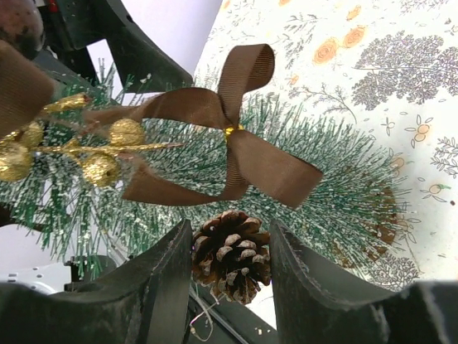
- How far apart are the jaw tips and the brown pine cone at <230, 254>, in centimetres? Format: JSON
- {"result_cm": 1.3}
